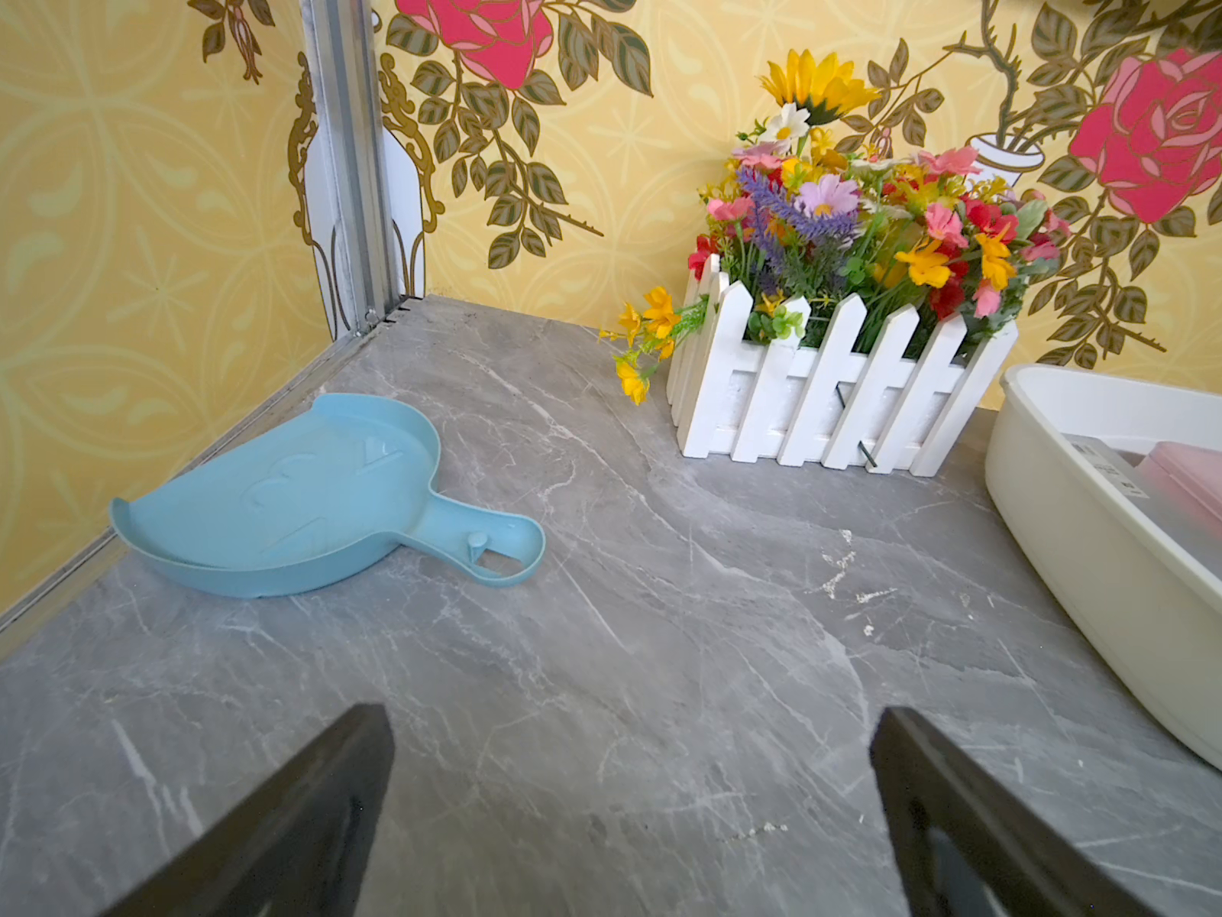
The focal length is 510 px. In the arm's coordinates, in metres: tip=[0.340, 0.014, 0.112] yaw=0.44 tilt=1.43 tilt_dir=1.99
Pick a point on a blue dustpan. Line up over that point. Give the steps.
Blue dustpan: pixel (269, 523)
Spot straight below the gripper: below the image
Offset right in the image ~ -0.165 m
Offset up in the image ~ 0.144 m
Image right, in the arm's axes = (cos(yaw), sin(yaw)) = (cos(0.44), sin(0.44)) = (0.905, 0.426)
Image up, in the arm's axes = (-sin(yaw), cos(yaw)) = (-0.426, 0.905)
Move = offset right * image right + offset up * image up = -0.165 * (0.905, 0.426) + 0.144 * (-0.426, 0.905) = (-0.211, 0.060) m
Goal = tip + move = (0.340, 0.014) + (-0.211, 0.060) = (0.129, 0.074) m
Distance to move = sqrt((-0.211)**2 + 0.060**2) = 0.219 m
Lined up before moving (within 0.02 m)? 0.219 >= 0.02, so no
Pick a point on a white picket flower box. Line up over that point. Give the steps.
White picket flower box: pixel (783, 403)
Spot straight below the gripper: below the image
Offset right in the image ~ 0.121 m
Offset up in the image ~ 0.252 m
Image right, in the arm's axes = (cos(yaw), sin(yaw)) = (cos(0.44), sin(0.44)) = (0.905, 0.426)
Image up, in the arm's axes = (-sin(yaw), cos(yaw)) = (-0.426, 0.905)
Move = offset right * image right + offset up * image up = 0.121 * (0.905, 0.426) + 0.252 * (-0.426, 0.905) = (0.002, 0.280) m
Goal = tip + move = (0.340, 0.014) + (0.002, 0.280) = (0.342, 0.294) m
Distance to move = sqrt(0.002**2 + 0.280**2) = 0.280 m
Lined up before moving (within 0.02 m)? 0.280 >= 0.02, so no
